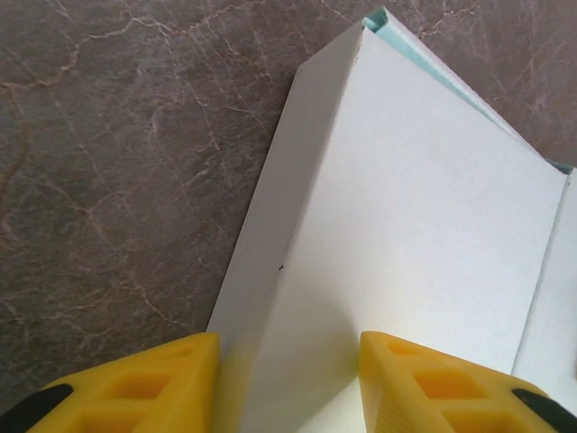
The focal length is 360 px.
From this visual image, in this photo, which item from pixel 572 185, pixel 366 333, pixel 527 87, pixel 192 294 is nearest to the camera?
pixel 366 333

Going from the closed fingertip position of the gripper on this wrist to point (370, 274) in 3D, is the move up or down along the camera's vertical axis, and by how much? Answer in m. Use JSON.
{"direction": "up", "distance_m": 0.020}

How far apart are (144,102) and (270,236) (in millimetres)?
53

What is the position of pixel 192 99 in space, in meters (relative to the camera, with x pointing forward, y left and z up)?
(0.110, 0.028, 0.036)

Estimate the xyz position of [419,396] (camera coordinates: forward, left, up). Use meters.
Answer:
(0.061, -0.023, -0.031)

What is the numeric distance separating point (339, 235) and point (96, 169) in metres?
0.07

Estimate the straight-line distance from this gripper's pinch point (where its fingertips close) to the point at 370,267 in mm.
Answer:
30

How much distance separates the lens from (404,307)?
0.10 metres

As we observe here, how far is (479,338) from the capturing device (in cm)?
11.6

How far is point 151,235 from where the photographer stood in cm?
10.4

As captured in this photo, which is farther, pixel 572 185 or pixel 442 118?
pixel 572 185

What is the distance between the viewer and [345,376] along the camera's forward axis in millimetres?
91

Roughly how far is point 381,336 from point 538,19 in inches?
11.66

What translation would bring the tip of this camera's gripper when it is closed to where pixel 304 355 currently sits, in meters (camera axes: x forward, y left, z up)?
(-0.009, -0.004, 0.002)

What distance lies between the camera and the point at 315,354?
86mm

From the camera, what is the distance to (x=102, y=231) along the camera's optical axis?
96 millimetres

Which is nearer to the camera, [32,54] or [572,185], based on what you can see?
[32,54]

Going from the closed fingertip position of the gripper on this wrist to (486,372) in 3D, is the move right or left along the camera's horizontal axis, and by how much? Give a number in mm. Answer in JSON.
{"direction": "right", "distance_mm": 38}

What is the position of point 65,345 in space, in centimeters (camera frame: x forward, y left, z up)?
(9.2, 5.7, -3.4)

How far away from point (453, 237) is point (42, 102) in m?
0.12

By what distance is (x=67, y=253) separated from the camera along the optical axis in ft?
0.30

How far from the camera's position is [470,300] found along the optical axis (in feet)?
0.37

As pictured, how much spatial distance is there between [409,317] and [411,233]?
0.02 m

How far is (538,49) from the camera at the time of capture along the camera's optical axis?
0.859 ft

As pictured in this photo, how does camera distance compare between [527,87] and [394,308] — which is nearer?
[394,308]

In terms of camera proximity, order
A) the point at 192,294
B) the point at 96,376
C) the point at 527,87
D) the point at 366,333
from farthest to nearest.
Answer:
the point at 527,87 > the point at 192,294 > the point at 366,333 > the point at 96,376

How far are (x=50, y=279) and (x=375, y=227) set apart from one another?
8.5cm
